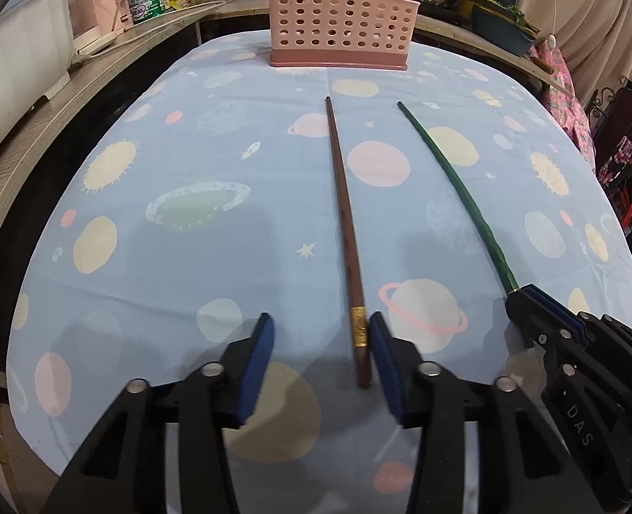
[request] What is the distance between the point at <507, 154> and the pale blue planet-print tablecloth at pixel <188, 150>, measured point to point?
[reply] 30.1 centimetres
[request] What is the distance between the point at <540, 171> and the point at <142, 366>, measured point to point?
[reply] 37.9 centimetres
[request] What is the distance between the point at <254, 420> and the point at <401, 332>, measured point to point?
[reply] 8.5 centimetres
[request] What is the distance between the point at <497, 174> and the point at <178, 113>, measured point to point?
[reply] 31.1 centimetres
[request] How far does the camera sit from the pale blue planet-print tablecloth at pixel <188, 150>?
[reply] 18.8 centimetres
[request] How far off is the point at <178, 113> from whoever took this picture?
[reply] 21.6 centimetres
